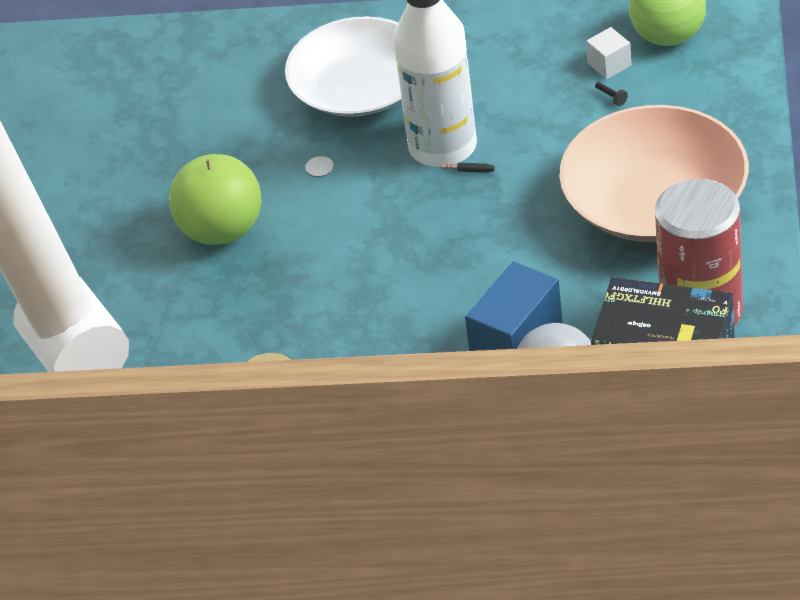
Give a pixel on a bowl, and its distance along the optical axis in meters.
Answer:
(646, 163), 2.658 meters

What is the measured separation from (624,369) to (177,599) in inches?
12.85

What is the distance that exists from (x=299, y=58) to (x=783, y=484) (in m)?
1.099

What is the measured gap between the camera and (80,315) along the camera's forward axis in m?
2.387

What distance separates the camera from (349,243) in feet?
8.645

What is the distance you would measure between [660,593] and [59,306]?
0.688 m

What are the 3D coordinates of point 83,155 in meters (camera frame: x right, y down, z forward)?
(-0.276, -0.126, 2.743)

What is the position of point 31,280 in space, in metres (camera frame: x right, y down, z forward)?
(-0.274, -0.014, 2.338)

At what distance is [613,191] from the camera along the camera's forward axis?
103.94 inches

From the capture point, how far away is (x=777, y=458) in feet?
5.740

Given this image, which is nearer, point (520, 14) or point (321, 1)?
point (520, 14)

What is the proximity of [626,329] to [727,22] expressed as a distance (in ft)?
1.829

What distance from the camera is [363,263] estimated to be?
2617mm

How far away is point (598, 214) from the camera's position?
2.614 metres

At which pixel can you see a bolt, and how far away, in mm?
(616, 96), 2709 mm

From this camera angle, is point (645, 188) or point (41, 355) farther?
point (645, 188)

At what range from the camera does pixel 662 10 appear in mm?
2721

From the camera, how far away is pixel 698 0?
107.57 inches

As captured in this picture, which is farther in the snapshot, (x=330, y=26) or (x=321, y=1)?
(x=321, y=1)
